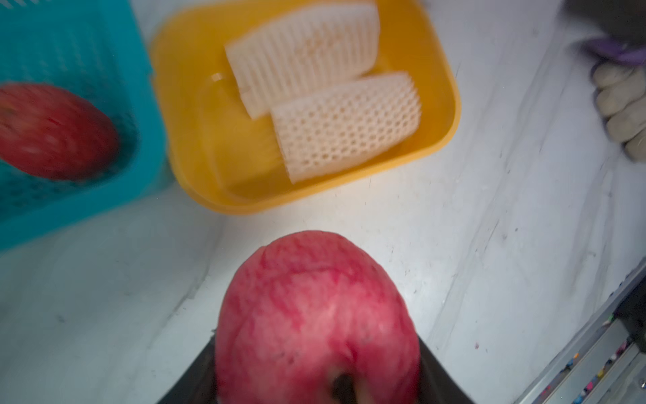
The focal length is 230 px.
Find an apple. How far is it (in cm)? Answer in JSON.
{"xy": [317, 329], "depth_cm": 5.7}
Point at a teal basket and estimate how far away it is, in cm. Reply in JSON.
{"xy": [70, 44], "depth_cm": 22.7}
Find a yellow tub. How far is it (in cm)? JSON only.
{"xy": [229, 170], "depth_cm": 22.9}
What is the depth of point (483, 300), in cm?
24.9
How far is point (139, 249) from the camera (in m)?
0.210
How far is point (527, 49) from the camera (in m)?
0.315
